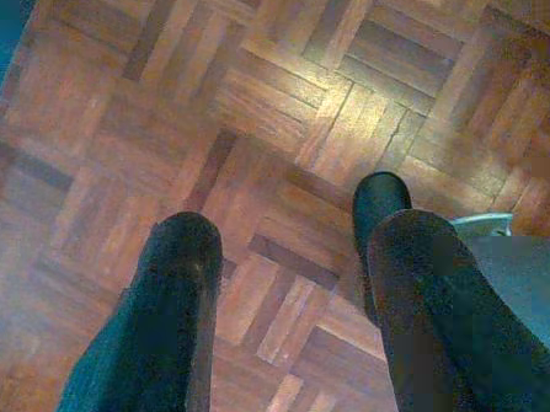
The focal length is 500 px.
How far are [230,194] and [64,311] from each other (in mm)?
281

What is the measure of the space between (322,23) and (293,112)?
0.110 m

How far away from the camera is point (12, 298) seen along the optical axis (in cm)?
67.3

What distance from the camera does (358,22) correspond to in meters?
0.603

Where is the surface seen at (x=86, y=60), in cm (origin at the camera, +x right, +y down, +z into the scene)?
(-23.9, -18.4, 63.2)

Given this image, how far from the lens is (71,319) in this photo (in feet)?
2.198

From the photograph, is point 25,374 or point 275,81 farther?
point 25,374

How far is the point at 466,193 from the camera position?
614 millimetres

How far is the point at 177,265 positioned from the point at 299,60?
0.567m

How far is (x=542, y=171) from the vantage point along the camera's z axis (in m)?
0.607

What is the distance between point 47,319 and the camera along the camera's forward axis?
673mm

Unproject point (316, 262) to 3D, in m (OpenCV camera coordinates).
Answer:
(0.052, 0.072, 0.635)

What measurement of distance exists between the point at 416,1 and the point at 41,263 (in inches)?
22.89

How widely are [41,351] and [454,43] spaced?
0.667 metres

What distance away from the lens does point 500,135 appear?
606mm

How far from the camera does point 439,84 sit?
0.604 m

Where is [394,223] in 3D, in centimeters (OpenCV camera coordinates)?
(2.3, 0.3, 9.6)

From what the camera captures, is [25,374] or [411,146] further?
[25,374]

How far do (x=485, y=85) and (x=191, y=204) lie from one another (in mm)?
384

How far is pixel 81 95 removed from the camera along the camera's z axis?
2.089 ft
